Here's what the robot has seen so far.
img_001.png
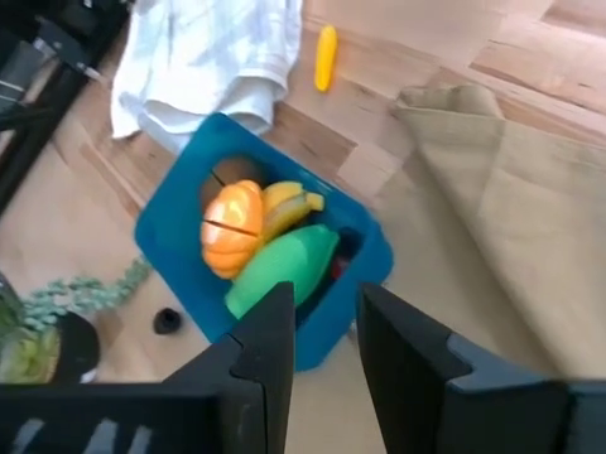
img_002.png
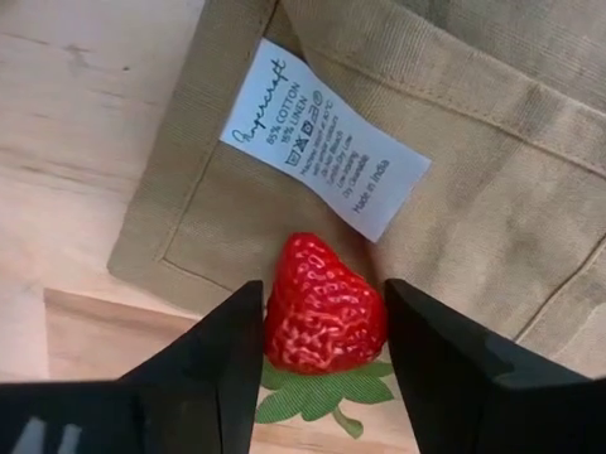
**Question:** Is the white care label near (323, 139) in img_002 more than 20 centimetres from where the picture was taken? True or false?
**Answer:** false

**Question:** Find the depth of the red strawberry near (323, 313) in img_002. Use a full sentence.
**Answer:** The estimated depth of the red strawberry near (323, 313) in img_002 from the camera is 9.2 centimetres.

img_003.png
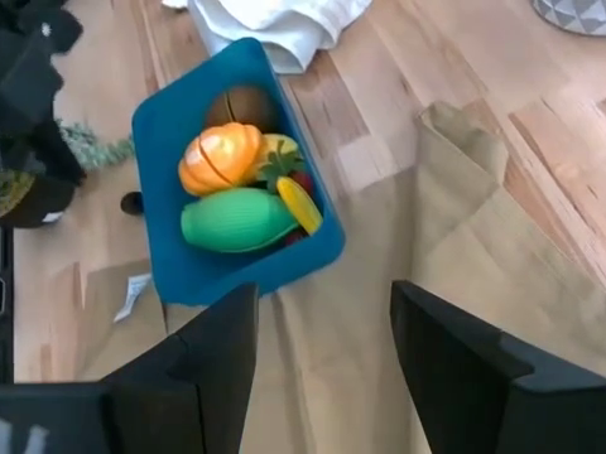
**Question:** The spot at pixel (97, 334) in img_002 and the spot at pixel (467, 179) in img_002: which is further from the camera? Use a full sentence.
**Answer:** Ranking the spot at pixel (97, 334) in img_002 and the spot at pixel (467, 179) in img_002 by depth, the farther comes out as the spot at pixel (97, 334) in img_002.

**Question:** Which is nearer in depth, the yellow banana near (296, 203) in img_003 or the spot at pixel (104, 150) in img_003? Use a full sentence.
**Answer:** Looking at the yellow banana near (296, 203) in img_003 and the spot at pixel (104, 150) in img_003, what sits nearer the lens is the yellow banana near (296, 203) in img_003.

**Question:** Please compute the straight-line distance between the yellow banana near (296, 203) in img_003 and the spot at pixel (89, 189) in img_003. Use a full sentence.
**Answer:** The yellow banana near (296, 203) in img_003 and the spot at pixel (89, 189) in img_003 sit about 27.0 centimetres from each other.

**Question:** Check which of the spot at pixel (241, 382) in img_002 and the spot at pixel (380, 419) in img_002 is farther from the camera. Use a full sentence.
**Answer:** In terms of distance to the camera, between the spot at pixel (241, 382) in img_002 and the spot at pixel (380, 419) in img_002 the larger belongs to the spot at pixel (380, 419) in img_002.

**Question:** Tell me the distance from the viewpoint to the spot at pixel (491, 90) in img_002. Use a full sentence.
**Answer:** Seen from the camera, the spot at pixel (491, 90) in img_002 lies at a depth of 8.9 centimetres.

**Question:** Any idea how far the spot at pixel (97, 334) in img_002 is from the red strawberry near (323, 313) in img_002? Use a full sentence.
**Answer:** Measured in 3D, the distance from the spot at pixel (97, 334) in img_002 to the red strawberry near (323, 313) in img_002 is 8.3 centimetres.

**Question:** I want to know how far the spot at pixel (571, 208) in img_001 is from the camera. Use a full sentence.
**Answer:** Seen from the camera, the spot at pixel (571, 208) in img_001 lies at a depth of 24.1 centimetres.

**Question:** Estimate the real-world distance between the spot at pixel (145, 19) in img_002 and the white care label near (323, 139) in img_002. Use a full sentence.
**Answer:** The real-world distance between the spot at pixel (145, 19) in img_002 and the white care label near (323, 139) in img_002 is approximately 4.6 centimetres.

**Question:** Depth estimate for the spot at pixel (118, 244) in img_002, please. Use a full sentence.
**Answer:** The z-distance from the camera to the spot at pixel (118, 244) in img_002 is 11.3 centimetres.

